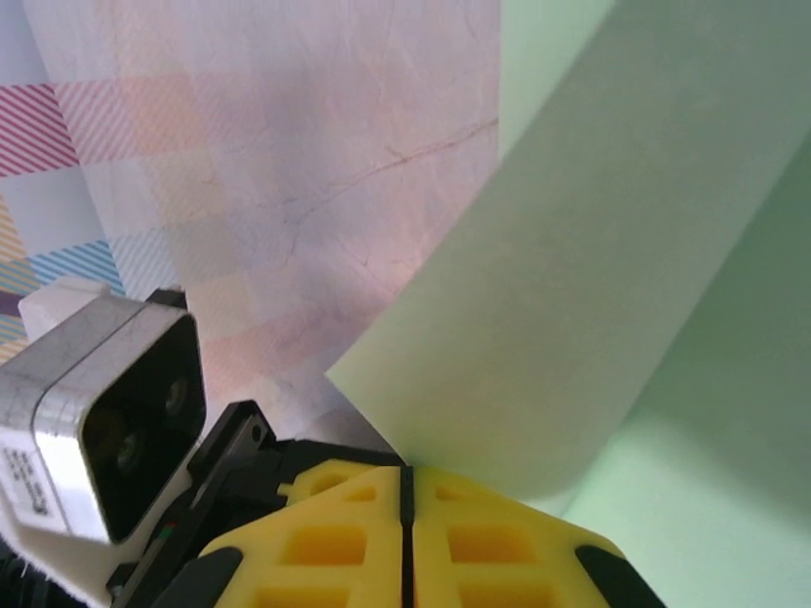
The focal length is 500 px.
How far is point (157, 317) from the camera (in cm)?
11.7
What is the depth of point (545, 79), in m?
0.087
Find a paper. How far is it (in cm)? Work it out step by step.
Pixel: (570, 291)
Edge pixels: (508, 152), (698, 299)
Size in the image = √((698 − 508)² + (299 − 152)²) = 240 px
True size ≈ 4.1 cm
Depth = focal length × true size / size in the image = 500 × 4.1 / 240 = 8.5 cm
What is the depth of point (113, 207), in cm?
45.2
